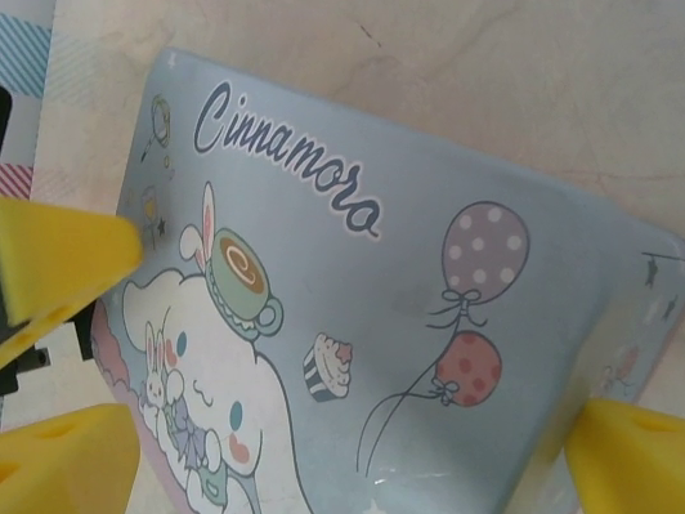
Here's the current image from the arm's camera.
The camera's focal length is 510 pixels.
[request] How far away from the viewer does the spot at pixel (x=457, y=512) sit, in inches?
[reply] about 3.4 inches
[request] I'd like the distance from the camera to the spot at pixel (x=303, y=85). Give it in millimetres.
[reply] about 239 millimetres
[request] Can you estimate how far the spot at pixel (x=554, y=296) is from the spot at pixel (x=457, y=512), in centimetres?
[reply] about 4.0 centimetres
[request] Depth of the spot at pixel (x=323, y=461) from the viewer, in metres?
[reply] about 0.109 metres
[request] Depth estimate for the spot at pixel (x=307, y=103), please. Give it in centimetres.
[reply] about 11.7 centimetres
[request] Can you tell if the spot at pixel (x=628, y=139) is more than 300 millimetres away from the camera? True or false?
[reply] false
